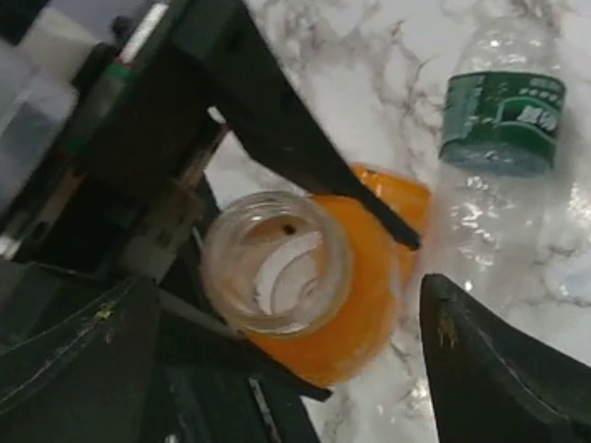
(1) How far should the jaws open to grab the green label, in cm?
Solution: Around 7.2 centimetres.
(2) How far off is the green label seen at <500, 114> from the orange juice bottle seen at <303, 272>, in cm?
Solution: Around 26.7 centimetres.
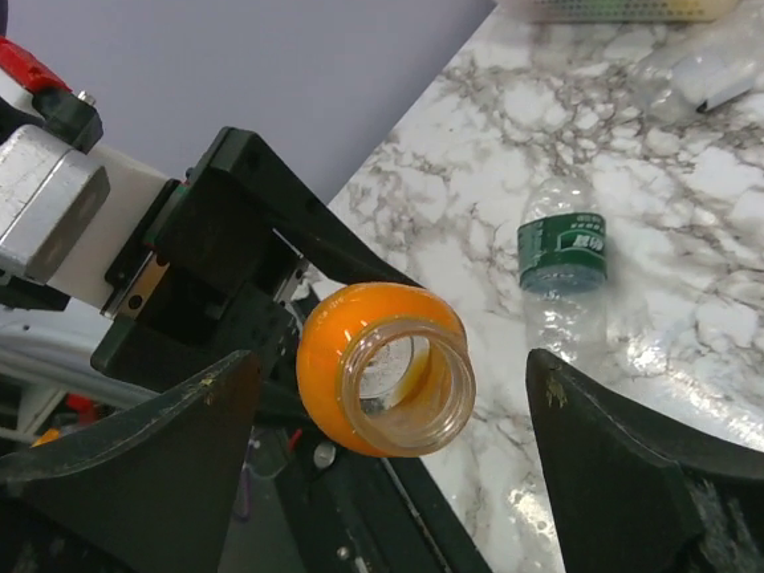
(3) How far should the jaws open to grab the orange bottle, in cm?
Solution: Around 5.9 centimetres.
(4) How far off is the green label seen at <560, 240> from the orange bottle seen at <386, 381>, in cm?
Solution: Around 28.6 centimetres.
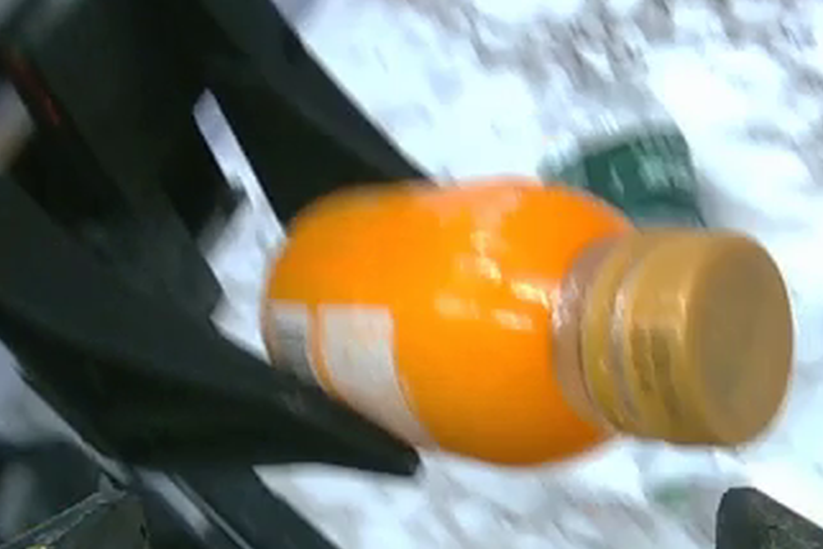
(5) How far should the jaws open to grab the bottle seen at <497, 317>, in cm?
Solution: Around 5.6 centimetres.
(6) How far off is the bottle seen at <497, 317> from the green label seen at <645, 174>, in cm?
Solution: Around 30.0 centimetres.
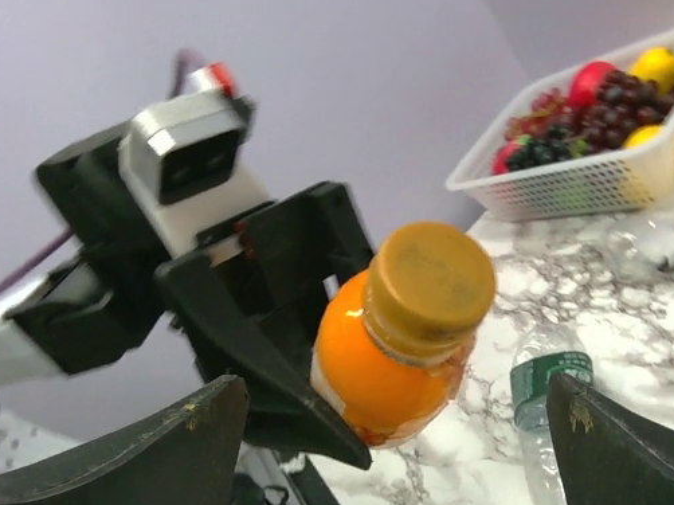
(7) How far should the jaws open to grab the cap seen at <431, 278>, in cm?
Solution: Around 3.7 centimetres.
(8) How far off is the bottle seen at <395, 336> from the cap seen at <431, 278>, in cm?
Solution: Around 2.1 centimetres.
